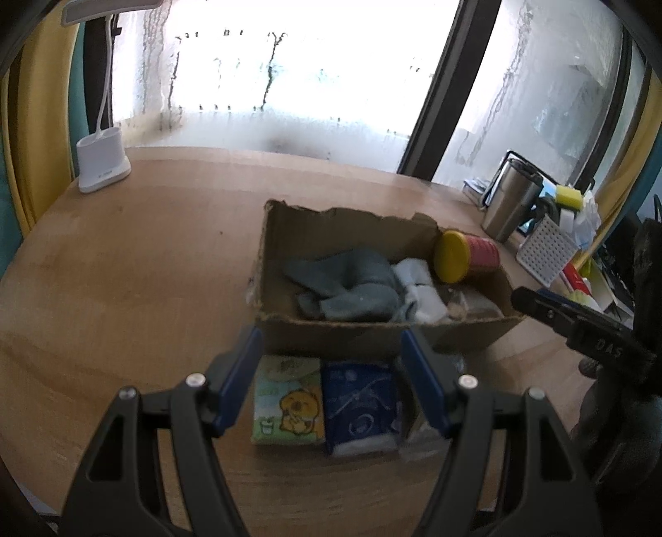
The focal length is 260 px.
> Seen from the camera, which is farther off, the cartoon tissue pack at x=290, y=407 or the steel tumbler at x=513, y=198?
The steel tumbler
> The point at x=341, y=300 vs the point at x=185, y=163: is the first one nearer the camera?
Yes
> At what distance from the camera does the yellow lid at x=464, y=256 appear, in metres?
0.233 meters
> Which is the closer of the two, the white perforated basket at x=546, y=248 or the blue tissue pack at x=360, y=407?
The blue tissue pack
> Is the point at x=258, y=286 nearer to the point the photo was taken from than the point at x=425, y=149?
Yes
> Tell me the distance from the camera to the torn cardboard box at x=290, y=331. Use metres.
0.148 meters
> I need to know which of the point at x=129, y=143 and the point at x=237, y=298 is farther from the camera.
The point at x=129, y=143
